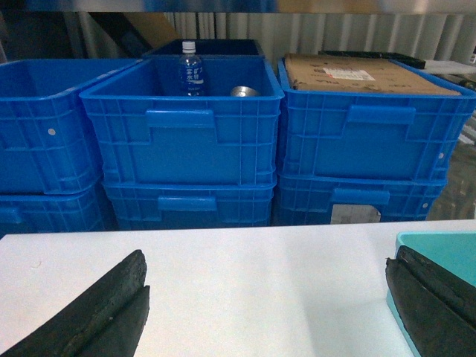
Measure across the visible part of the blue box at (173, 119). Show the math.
Actual span ≈ 28.9 cm
Edge pixels: (90, 119), (276, 121)
Span in pixels = sqrt((276 - 90)^2 + (121 - 119)^2) = 186 px
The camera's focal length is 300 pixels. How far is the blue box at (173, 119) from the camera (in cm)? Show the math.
Depth = focal length * actual span / span in pixels = 300 * 28.9 / 186 = 46.6 cm
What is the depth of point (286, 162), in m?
0.554
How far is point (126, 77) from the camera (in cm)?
59.9
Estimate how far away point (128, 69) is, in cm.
63.4
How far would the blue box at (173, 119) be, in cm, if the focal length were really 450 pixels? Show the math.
Depth = focal length * actual span / span in pixels = 450 * 28.9 / 186 = 69.9 cm
